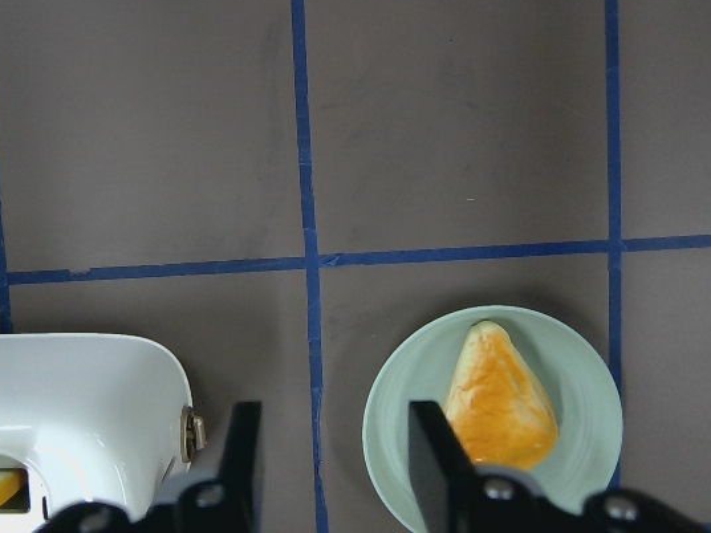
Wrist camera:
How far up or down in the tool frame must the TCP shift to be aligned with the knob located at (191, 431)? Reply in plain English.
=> For the arm to point straight at the knob located at (191, 431), its up/down shift in the gripper's own frame is 125 mm down.
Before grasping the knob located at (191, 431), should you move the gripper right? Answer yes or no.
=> no
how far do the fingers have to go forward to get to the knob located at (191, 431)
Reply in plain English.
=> Only counting the approach direction, the knob located at (191, 431) is forward of the fingertip plane by 276 mm.
